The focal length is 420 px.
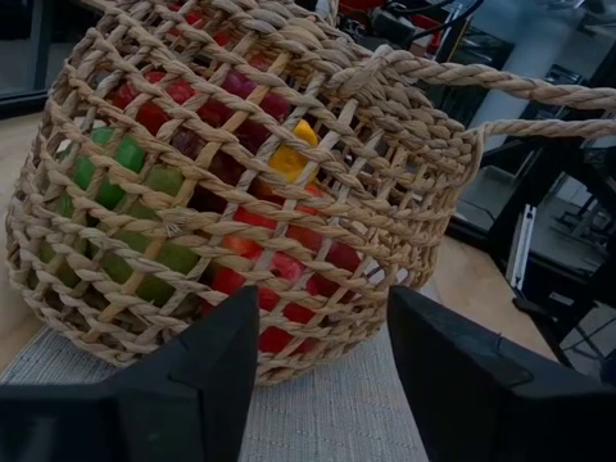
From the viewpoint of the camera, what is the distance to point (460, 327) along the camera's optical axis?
8.0 cm

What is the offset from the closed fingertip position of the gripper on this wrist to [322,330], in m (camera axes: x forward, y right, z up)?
(0.121, 0.003, -0.035)

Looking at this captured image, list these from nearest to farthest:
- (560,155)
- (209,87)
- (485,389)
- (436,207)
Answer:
(485,389) → (209,87) → (436,207) → (560,155)

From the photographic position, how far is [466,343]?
74 mm

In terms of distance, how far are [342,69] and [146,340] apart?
0.17 meters

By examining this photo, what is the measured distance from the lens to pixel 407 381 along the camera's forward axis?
0.307 feet

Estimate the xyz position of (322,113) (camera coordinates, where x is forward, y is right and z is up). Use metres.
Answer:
(0.205, 0.007, 0.058)

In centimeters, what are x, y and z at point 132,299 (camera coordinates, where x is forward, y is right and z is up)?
(19.8, -8.5, -3.3)

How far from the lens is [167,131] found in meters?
0.19

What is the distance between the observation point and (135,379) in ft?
0.19

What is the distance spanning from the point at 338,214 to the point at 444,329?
0.435 feet

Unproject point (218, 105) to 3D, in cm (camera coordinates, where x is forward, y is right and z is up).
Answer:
(20.3, -4.4, 6.2)

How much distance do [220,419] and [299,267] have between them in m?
0.14

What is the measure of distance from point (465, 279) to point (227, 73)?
1.713ft

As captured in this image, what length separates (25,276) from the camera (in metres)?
0.22

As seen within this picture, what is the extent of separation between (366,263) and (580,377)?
16.6cm

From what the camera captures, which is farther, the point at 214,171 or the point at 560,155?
the point at 560,155

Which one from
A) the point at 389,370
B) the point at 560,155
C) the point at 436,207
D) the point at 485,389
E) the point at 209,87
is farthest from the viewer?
the point at 560,155

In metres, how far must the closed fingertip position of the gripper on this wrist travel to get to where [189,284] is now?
0.11

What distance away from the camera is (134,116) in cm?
19.5

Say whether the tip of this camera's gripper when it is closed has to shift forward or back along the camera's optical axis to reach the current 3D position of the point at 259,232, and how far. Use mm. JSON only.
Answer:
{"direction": "forward", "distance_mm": 86}

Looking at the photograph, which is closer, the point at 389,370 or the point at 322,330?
the point at 322,330

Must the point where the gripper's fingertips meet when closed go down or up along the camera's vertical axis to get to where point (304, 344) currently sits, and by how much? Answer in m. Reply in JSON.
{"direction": "down", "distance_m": 0.045}

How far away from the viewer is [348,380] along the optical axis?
1.079ft

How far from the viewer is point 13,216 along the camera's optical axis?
229 mm

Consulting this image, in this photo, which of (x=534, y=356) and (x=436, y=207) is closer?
(x=534, y=356)

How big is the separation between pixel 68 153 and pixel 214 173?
8.2cm
